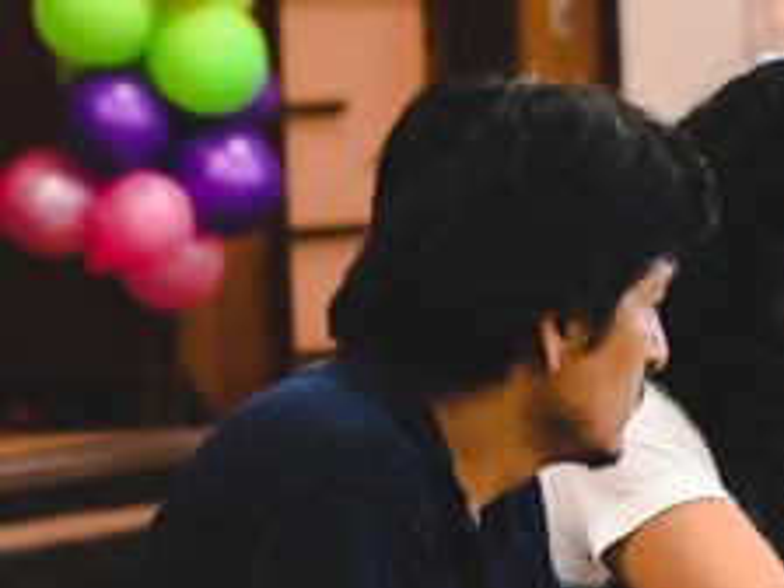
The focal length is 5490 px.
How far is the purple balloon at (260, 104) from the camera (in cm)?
1438.6
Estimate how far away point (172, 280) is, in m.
14.158
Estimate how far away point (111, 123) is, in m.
13.546
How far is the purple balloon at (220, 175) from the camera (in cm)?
1401.4
